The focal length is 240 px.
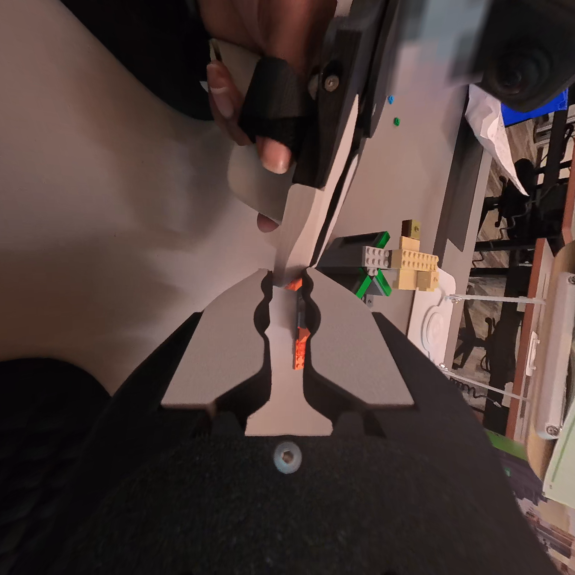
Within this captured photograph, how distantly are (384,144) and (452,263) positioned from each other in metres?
0.304

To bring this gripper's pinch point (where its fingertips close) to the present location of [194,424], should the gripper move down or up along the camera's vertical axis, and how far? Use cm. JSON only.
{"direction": "down", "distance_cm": 4.2}

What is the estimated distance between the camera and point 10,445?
0.419 feet

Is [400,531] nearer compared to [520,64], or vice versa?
[400,531]

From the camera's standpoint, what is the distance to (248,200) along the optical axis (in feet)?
0.422

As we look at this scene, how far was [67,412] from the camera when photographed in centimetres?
14.2

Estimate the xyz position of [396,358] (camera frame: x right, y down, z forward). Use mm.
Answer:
(34, 22, 75)

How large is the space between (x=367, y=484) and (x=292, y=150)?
11.7cm

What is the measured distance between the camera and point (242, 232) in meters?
0.218

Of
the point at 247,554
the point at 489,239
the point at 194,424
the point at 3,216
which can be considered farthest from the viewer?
the point at 489,239

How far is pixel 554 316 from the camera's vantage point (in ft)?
1.032

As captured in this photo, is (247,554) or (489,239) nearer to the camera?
(247,554)

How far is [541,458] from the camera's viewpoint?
0.304m

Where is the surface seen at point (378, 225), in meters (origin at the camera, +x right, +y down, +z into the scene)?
(0.128, -0.086, 0.339)

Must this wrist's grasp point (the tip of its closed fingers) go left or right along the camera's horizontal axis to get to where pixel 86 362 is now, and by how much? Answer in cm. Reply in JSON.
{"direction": "left", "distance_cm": 13.3}

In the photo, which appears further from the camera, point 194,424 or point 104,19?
point 104,19

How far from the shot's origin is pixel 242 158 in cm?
12.3

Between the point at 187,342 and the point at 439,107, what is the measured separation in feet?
1.813

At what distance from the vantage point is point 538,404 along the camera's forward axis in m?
0.310

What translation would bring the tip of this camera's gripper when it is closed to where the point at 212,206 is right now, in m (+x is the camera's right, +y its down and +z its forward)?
(-0.063, -0.058, 0.056)

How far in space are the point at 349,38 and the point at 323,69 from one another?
0.038 feet

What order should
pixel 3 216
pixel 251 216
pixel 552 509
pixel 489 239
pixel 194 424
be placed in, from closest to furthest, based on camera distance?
pixel 194 424
pixel 3 216
pixel 251 216
pixel 552 509
pixel 489 239

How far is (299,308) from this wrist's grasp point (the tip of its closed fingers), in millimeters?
121

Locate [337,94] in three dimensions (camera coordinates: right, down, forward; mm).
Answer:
(18, -72, 90)

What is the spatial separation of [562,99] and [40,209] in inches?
32.59

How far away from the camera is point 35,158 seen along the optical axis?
0.454ft

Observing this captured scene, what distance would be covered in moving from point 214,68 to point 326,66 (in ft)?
0.228
